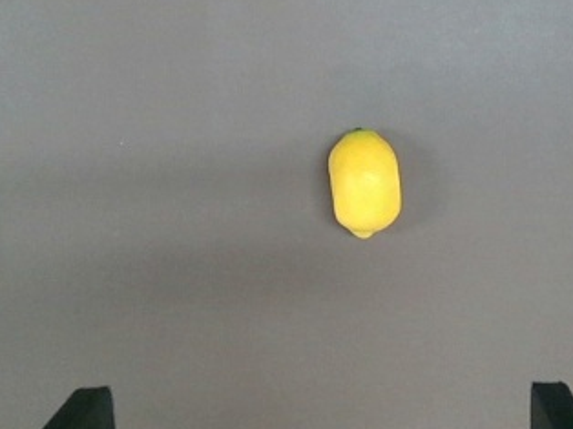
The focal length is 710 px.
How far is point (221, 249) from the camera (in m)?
0.637
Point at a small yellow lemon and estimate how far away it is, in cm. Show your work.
Pixel: (365, 181)
Edges: (358, 131), (372, 234)
Size in the image = √((372 − 358)² + (234 − 131)²) = 104 px
Real size ≈ 8.6 cm
Depth = focal length × real size / size in the image = 710 × 8.6 / 104 = 58.7 cm
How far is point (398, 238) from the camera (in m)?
0.633
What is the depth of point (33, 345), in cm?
64.9
